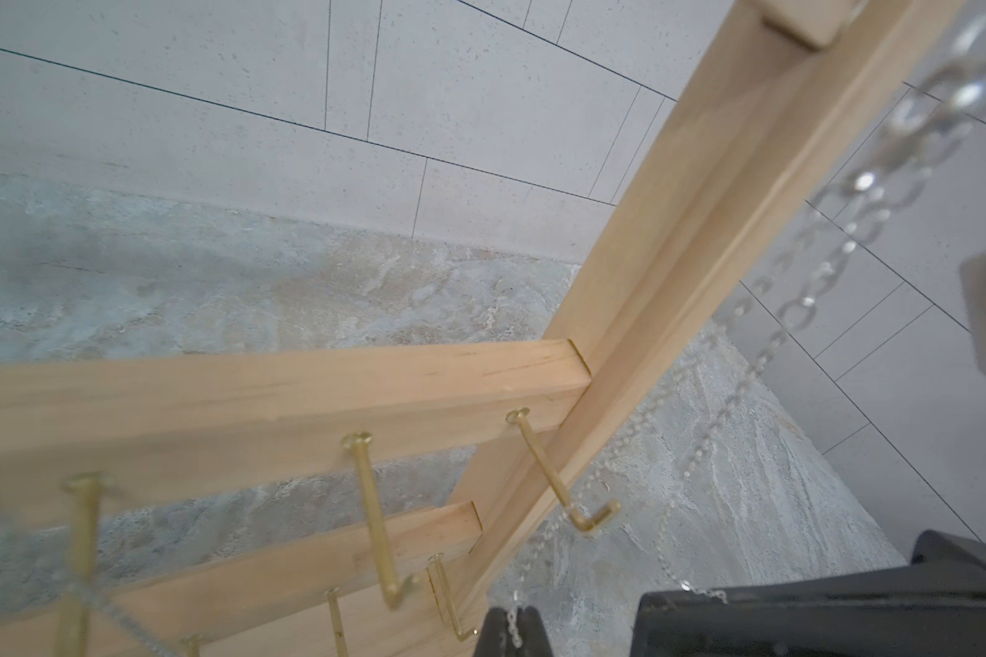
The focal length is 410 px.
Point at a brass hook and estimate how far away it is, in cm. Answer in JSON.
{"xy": [359, 440], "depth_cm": 8.3}
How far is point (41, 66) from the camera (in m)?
0.31
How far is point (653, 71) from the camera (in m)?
0.43
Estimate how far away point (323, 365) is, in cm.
8.0
